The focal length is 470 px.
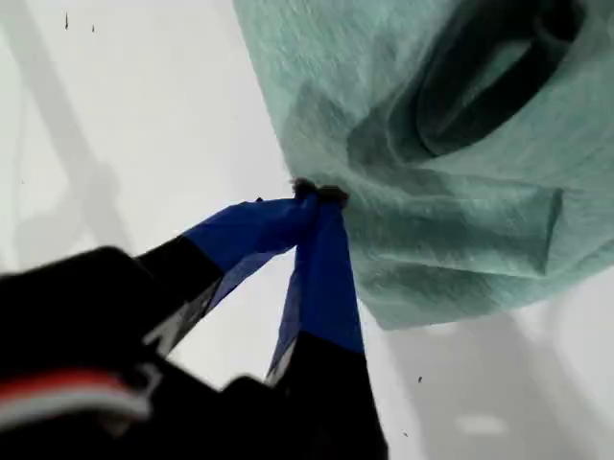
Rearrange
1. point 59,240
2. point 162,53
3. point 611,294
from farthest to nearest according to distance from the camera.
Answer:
1. point 59,240
2. point 162,53
3. point 611,294

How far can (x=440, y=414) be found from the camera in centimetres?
18.3

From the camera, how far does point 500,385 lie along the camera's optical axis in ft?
0.55

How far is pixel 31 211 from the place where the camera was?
0.33 m

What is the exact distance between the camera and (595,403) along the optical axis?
15.4cm

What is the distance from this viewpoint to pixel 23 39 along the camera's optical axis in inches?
10.34

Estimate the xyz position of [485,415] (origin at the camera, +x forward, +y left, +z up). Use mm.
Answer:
(174, -67, -68)

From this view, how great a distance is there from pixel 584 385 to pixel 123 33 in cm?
24.1

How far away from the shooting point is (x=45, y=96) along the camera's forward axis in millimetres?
272

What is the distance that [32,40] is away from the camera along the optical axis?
0.855ft

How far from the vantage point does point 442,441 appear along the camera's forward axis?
0.618 ft

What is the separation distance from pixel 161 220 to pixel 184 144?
50 millimetres

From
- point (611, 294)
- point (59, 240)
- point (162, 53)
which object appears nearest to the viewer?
point (611, 294)

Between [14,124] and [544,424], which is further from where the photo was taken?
[14,124]

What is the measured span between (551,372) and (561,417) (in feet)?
0.06

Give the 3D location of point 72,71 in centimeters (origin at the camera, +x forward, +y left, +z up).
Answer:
(25.4, 12.4, 8.5)

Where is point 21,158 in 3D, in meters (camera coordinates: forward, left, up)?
(0.310, 0.184, 0.047)

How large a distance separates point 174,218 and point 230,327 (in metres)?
0.07

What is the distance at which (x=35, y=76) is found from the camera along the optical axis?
0.27 meters

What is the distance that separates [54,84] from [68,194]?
6.7cm

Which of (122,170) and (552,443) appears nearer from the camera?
(552,443)
